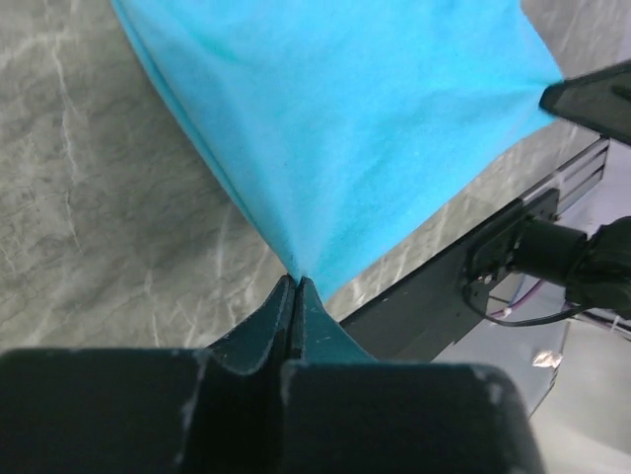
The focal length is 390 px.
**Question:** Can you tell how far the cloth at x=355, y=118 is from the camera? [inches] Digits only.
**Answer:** 7.6

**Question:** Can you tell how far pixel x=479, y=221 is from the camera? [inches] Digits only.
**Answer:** 15.0

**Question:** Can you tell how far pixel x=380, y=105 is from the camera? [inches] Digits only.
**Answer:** 7.9

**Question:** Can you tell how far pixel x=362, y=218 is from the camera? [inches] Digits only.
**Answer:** 7.1

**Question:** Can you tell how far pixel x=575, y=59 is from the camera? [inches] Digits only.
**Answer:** 16.4

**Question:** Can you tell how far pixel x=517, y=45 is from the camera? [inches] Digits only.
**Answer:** 8.8

